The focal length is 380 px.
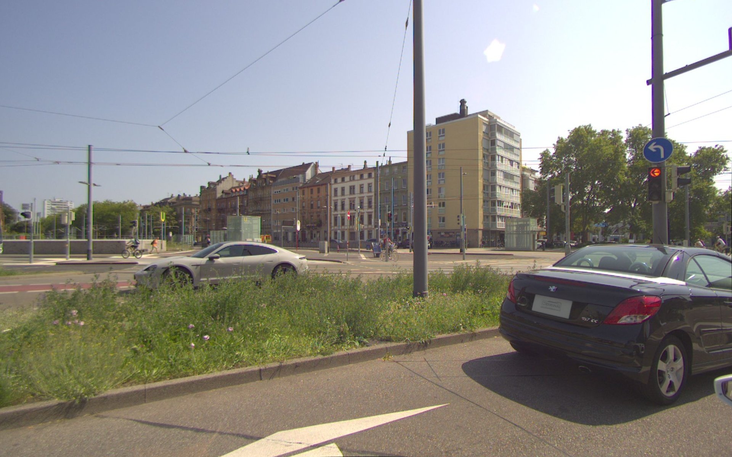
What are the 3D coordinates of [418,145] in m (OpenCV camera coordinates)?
(0.96, -1.61, 7.34)

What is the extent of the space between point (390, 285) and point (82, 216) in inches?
1100

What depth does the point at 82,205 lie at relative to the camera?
2403 cm

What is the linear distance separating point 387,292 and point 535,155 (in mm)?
69371

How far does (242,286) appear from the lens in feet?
18.2

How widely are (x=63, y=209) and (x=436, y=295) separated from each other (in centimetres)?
2850

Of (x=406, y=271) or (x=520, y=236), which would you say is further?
(x=520, y=236)

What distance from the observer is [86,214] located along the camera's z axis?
947 inches

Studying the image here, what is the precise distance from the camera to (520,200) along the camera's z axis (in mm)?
67016

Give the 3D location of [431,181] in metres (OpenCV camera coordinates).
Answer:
(12.19, -9.21, 72.73)

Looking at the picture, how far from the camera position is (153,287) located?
17.3ft

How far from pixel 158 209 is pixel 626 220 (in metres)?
61.6

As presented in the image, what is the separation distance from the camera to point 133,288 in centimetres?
517

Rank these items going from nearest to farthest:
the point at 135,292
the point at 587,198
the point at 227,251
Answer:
the point at 135,292 < the point at 227,251 < the point at 587,198

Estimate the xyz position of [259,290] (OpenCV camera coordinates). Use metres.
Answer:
(-1.75, 0.90, 5.99)

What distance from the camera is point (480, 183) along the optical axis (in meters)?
67.7

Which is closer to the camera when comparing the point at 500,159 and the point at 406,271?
the point at 406,271

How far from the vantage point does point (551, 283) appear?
3.84m

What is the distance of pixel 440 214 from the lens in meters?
71.6

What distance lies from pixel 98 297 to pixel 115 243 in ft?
123

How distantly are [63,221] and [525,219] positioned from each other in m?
48.0

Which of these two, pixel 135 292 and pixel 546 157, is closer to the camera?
pixel 135 292

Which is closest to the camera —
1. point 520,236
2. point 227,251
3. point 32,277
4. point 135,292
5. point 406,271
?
point 135,292
